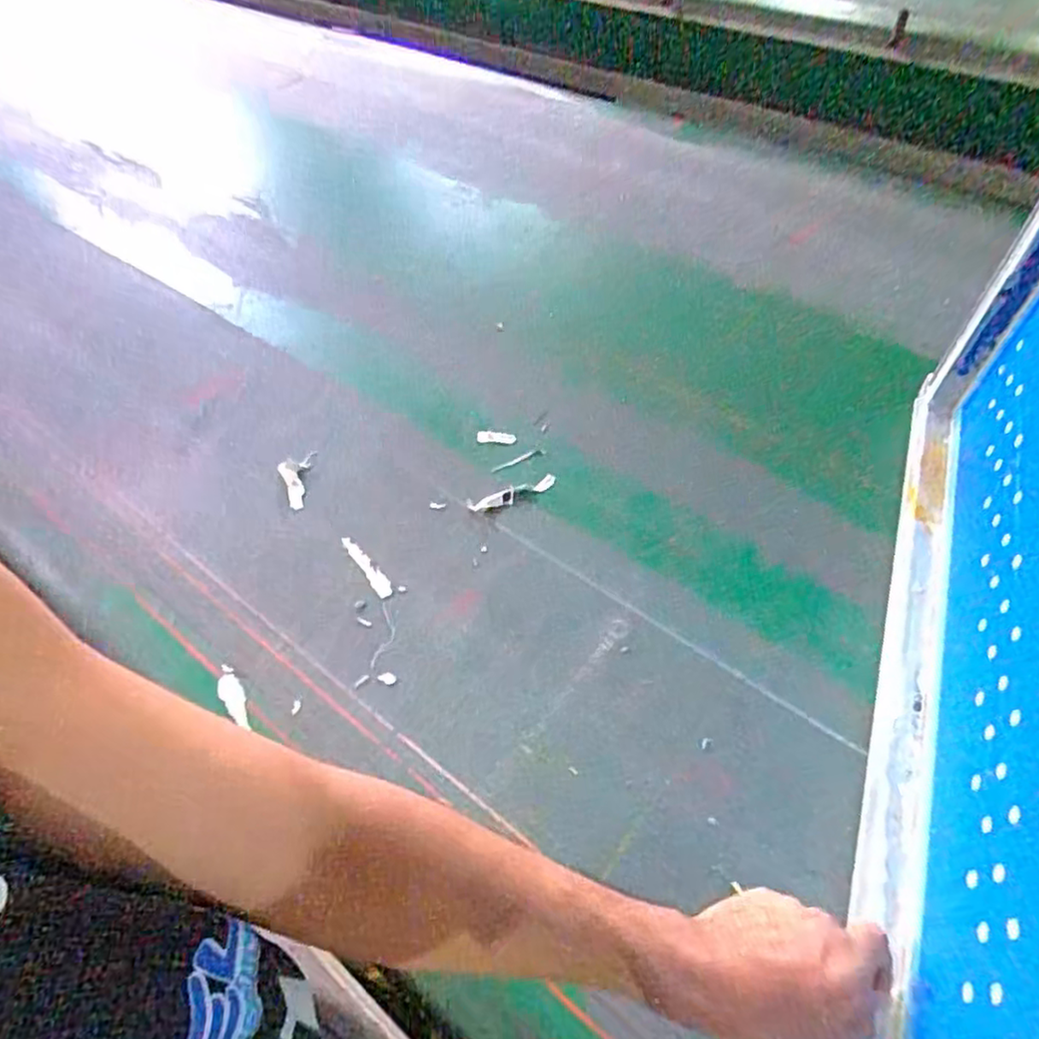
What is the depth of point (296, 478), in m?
0.730
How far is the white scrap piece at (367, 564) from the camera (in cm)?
66.1
